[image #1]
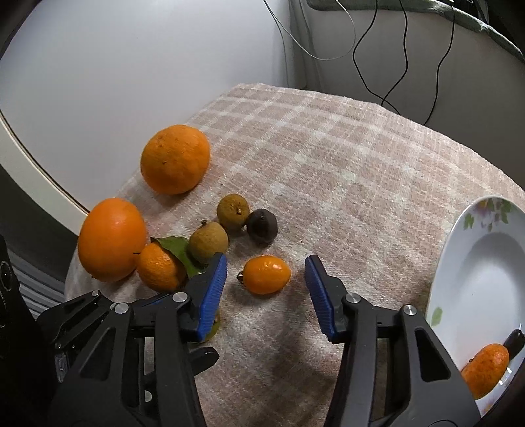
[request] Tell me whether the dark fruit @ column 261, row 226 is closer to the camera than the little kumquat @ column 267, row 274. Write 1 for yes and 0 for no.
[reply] 0
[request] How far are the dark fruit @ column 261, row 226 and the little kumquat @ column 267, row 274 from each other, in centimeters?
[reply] 3.4
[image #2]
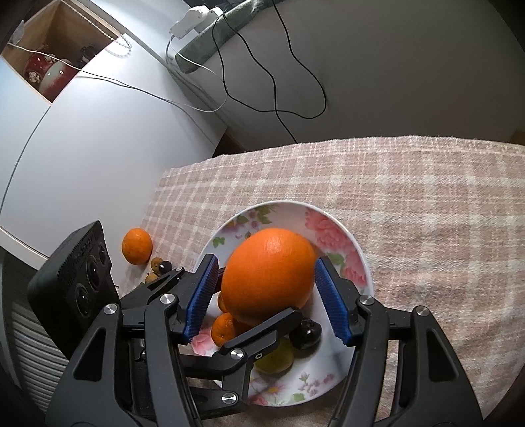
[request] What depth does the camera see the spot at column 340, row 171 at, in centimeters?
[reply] 19.5
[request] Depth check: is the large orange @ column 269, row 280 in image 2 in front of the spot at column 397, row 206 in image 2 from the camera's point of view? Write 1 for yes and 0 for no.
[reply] 1
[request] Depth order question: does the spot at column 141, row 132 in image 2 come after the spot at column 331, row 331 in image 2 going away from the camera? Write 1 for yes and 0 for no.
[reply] 1
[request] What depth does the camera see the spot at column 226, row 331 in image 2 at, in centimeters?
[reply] 14.3
